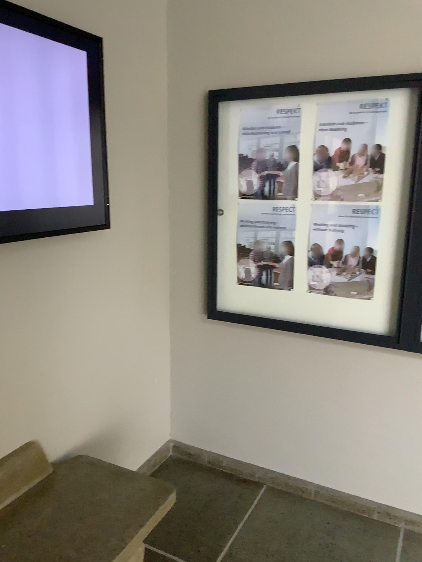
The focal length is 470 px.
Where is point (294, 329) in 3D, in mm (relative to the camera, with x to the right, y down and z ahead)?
(411, 265, 2273)

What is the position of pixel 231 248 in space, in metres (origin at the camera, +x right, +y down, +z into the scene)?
(0.10, -0.13, 2.34)

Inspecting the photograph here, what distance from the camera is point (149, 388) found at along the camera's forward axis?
100 inches

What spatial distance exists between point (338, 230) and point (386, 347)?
0.56 meters

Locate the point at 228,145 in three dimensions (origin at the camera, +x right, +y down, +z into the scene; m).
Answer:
(0.09, -0.62, 2.22)

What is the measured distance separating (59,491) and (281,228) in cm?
145

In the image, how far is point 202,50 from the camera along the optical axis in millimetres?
2240

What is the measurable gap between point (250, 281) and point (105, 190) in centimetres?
84

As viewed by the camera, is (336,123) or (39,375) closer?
(39,375)

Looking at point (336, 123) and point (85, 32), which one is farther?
point (336, 123)

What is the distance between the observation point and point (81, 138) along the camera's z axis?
5.81ft

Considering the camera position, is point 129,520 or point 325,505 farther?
point 325,505

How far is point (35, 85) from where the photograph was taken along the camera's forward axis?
1.54 meters

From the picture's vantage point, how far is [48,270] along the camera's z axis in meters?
1.80

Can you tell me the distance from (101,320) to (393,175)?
141cm

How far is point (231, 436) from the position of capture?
8.45 ft

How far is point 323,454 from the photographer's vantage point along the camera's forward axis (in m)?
2.35

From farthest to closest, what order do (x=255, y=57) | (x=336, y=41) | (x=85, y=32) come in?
(x=255, y=57) → (x=336, y=41) → (x=85, y=32)

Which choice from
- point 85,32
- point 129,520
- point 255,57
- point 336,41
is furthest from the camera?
point 255,57

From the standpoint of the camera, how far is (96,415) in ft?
7.07

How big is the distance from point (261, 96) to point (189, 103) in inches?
15.3

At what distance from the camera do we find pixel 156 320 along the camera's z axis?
252cm

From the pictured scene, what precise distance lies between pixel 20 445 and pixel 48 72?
1340 mm
